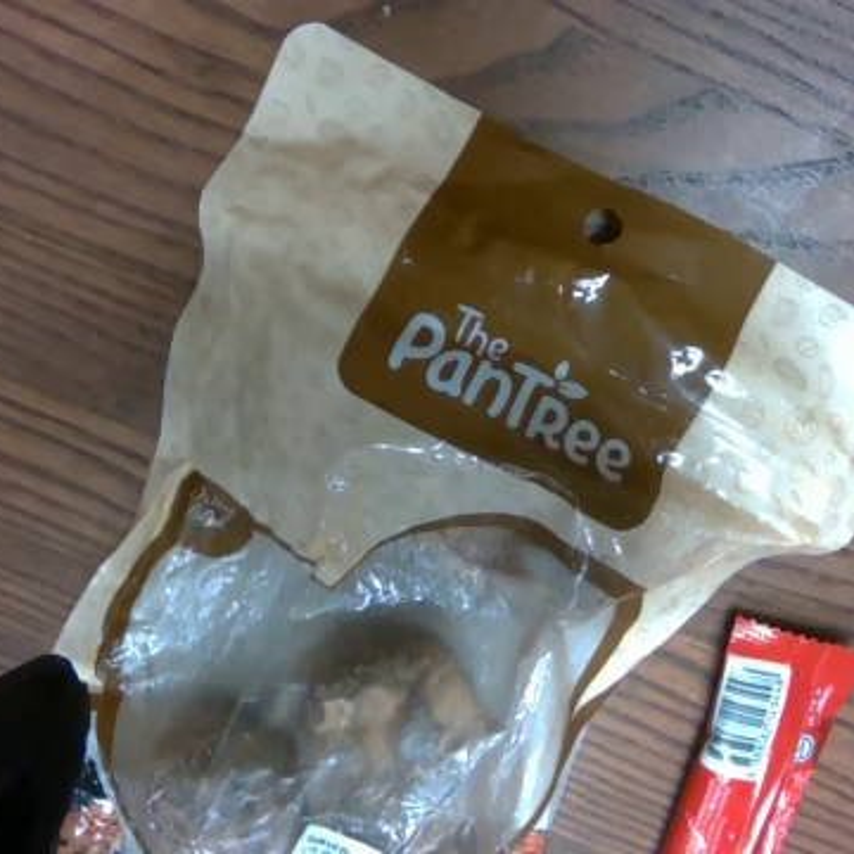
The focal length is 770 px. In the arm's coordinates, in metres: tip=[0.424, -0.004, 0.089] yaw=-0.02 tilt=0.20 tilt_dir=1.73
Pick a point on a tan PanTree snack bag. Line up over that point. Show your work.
Tan PanTree snack bag: at (527, 406)
Going straight down, the gripper lands at: (486, 509)
Offset right in the image ≈ 0.009 m
Offset up in the image ≈ 0.021 m
Image right, in the arm's axes = (cos(yaw), sin(yaw)) = (cos(-0.02), sin(-0.02)) = (1.000, -0.020)
Image up, in the arm's axes = (-sin(yaw), cos(yaw)) = (0.020, 1.000)
Move = offset right · image right + offset up · image up = 0.009 · (1.000, -0.020) + 0.021 · (0.020, 1.000) = (0.009, 0.021) m
Target = tip + move = (0.424, -0.004) + (0.009, 0.021) = (0.433, 0.017) m
Distance to move = √(0.009² + 0.021²) = 0.023 m
Lined up before the move (within 0.02 m)? 0.023 ≥ 0.02, so no
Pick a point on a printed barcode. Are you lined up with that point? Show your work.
Printed barcode: at (753, 689)
Going straight down, the gripper lands at: (486, 509)
Offset right in the image ≈ 0.066 m
Offset up in the image ≈ -0.053 m
Image right, in the arm's axes = (cos(yaw), sin(yaw)) = (cos(-0.02), sin(-0.02)) = (1.000, -0.020)
Image up, in the arm's axes = (-sin(yaw), cos(yaw)) = (0.020, 1.000)
Move = offset right · image right + offset up · image up = 0.066 · (1.000, -0.020) + (-0.053) · (0.020, 1.000) = (0.065, -0.054) m
Target = tip + move = (0.424, -0.004) + (0.065, -0.054) = (0.489, -0.058) m
Distance to move = √(0.065² + (-0.054)²) = 0.085 m
Lined up (within 0.02 m)? 0.085 ≥ 0.02, so no
